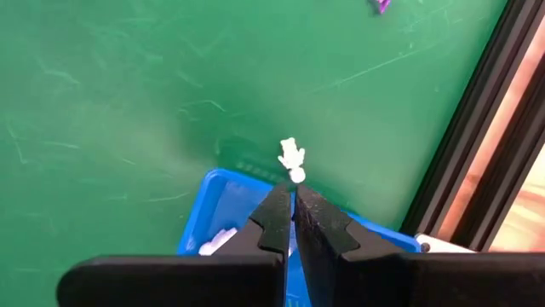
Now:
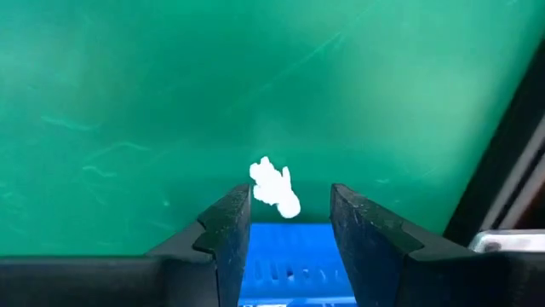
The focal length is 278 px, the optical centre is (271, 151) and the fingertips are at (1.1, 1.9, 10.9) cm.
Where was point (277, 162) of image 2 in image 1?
[298, 143]
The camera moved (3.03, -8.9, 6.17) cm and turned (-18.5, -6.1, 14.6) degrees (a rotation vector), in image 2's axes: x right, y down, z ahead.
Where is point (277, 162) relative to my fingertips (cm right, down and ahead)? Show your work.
Match in image 1: (298, 143)
Lens distortion: small
Without the rotation = (298, 143) rotated by (18.5, 6.1, -14.6) degrees = (316, 38)
Disparity in y = 38 - 162 = -124 px
Pixels from centre = 38 - 151 = -113 px
Depth = (focal length × move down - pixels from centre × move ahead) / disparity = (278 × (-8.9) - (-113) × 6.17) / (-124) = (-2474.2 - (-697.21)) / (-124) = -1776.99 / (-124) = 14.3 cm
Right of the camera = (x - centre x) × depth / focal length = (277 - 271) × 14.3 / 278 = 0.3 cm
Down from the camera = (y - centre y) × depth / focal length = (162 - 151) × 14.3 / 278 = 0.6 cm
Offset = (right, down, depth) - fingertips = (0.3, 0.6, 14.3) - (1.1, 1.9, 10.9) = (-0.8, -1.3, 3.4) cm
Between the fingers? no
